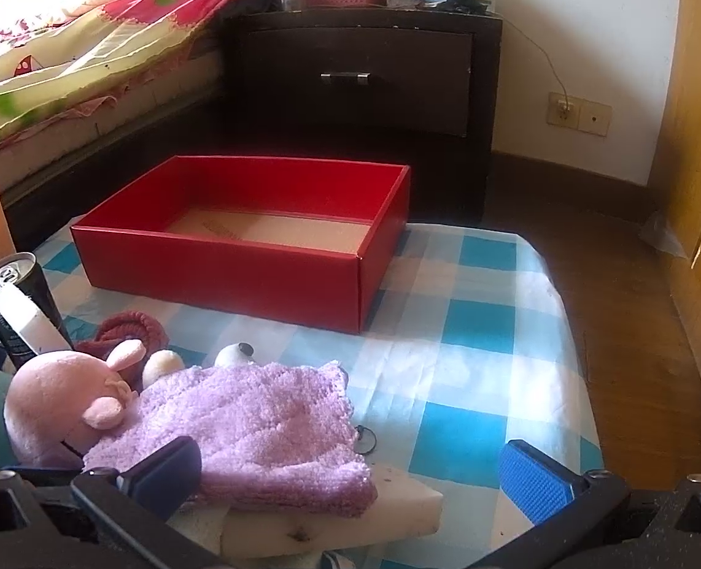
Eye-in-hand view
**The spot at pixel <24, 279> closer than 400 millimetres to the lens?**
Yes

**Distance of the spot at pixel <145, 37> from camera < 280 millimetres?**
No

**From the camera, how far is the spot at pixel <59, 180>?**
542 millimetres

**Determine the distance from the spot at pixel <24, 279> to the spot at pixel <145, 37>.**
603 millimetres

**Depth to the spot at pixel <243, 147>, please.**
950 millimetres

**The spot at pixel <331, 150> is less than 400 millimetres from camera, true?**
No

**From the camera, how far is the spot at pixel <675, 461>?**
507 millimetres

